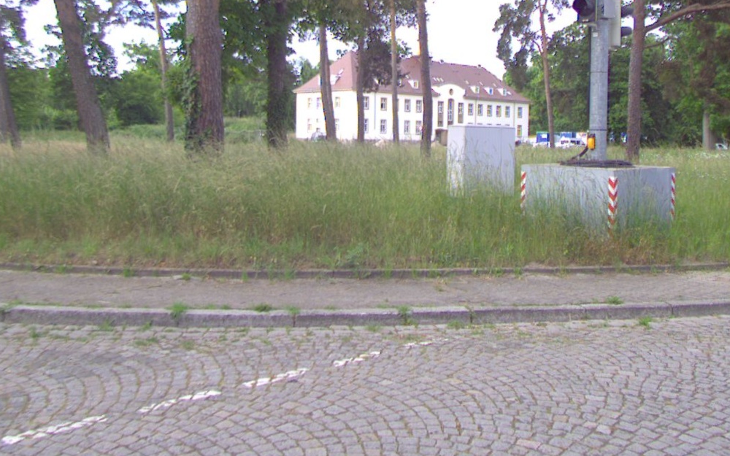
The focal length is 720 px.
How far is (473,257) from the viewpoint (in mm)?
8083

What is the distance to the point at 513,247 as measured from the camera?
829 cm

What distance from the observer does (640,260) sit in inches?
329

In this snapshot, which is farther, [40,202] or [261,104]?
[261,104]

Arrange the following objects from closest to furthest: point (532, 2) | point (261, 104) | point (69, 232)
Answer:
point (69, 232) < point (261, 104) < point (532, 2)

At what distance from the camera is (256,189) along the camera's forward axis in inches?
332

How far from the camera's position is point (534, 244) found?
27.5ft

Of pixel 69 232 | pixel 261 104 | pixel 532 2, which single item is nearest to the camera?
pixel 69 232

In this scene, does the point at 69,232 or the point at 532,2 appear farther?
the point at 532,2

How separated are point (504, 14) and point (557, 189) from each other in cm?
6544

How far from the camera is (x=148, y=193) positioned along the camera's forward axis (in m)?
8.47

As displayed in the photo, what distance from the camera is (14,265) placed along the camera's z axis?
767 cm

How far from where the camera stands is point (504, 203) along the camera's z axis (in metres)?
8.91

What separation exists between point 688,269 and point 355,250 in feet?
12.7

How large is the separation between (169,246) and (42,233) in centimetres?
156

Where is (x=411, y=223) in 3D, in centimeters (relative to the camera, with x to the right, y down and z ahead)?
(53, -5, 839)

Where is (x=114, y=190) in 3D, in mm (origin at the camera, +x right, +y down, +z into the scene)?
(-2941, -433, 8476)

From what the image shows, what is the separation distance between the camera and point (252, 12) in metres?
18.4

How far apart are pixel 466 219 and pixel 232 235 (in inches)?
110

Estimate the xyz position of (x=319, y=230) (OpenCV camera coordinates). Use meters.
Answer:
(-0.52, 0.01, 8.26)

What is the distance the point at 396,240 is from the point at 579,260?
2060 mm

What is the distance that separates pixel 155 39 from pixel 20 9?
3131 cm
